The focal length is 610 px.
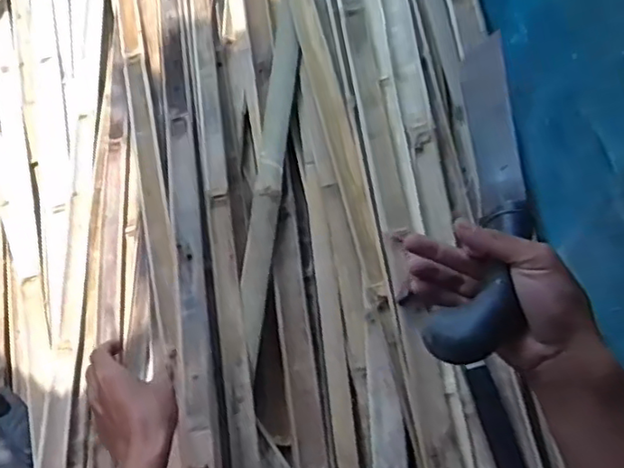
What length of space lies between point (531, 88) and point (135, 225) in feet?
2.10

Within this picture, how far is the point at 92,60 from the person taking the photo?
1.17 m

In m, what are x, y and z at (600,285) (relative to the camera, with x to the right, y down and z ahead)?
(0.340, 0.062, 0.791)

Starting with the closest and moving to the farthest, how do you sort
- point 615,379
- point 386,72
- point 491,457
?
point 615,379 < point 491,457 < point 386,72

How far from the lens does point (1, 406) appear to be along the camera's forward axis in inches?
35.94

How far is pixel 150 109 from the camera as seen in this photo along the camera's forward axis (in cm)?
105.7

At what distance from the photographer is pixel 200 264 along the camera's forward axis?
89.5 cm

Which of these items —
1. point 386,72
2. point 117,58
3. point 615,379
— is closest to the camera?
point 615,379

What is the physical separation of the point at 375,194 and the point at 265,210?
169mm

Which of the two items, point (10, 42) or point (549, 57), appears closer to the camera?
point (549, 57)

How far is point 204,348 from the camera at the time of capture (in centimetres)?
83.8

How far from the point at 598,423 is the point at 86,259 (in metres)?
0.79

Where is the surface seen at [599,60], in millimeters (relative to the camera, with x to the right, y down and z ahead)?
(356, -219, 827)

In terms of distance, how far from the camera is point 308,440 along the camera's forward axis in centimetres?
85.9

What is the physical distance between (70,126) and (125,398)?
0.75 meters

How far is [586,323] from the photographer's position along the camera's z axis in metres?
0.43

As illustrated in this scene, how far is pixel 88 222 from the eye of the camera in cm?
100.9

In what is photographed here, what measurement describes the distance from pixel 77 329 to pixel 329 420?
41.6 cm

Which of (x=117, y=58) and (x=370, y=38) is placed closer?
(x=370, y=38)

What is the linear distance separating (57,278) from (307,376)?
1.483 feet

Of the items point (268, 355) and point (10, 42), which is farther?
point (10, 42)

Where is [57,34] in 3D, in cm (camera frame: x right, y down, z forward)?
(-53.0, -41.5, 120.5)

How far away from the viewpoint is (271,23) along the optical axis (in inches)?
42.00
